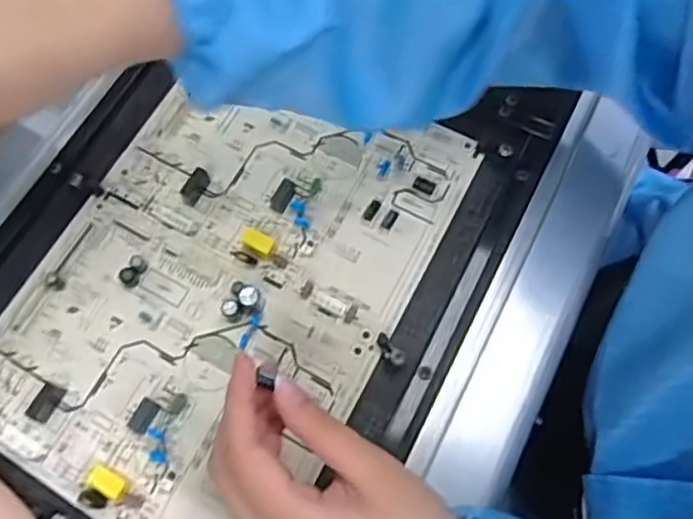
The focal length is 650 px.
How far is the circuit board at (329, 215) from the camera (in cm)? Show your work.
Opposite edges: (146, 123), (436, 247)
Actual size ≈ 19.6 cm
Size in the image = √((436 − 146)² + (247 − 123)²) = 315 px
Depth = focal length × actual size / size in the image = 650 × 19.6 / 315 = 40.4 cm
